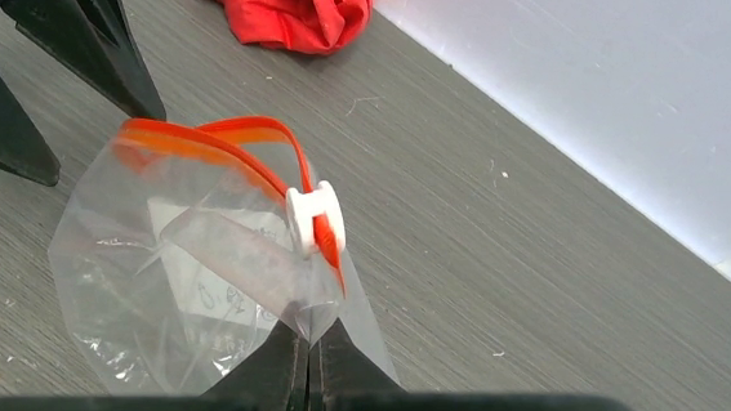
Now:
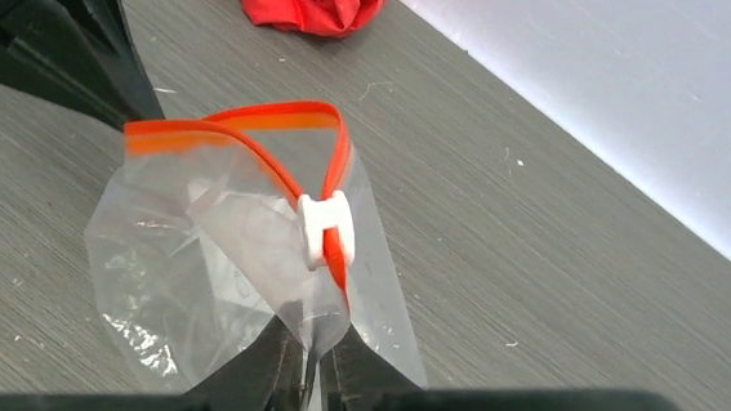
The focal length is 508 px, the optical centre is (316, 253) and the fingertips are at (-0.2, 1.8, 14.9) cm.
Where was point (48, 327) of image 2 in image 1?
[40, 348]
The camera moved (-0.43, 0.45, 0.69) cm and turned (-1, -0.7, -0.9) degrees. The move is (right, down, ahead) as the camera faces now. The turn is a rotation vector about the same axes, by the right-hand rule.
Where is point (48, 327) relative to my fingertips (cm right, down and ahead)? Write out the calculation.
Same point in image 1: (40, 348)
Lens distortion: small
With the camera's turn undone = (40, 348) rotated by (1, 0.7, 0.9) degrees = (47, 334)
Disparity in y = 334 − 327 = 7 px, too small to triangulate
Depth ≈ 28.4 cm
Right of the camera ≈ -15.2 cm
Down from the camera ≈ 4.2 cm
Offset = (right, down, depth) − fingertips = (-15.2, 4.2, 28.4) − (-0.2, 1.8, 14.9) = (-15.0, 2.4, 13.5) cm
Between the fingers? no
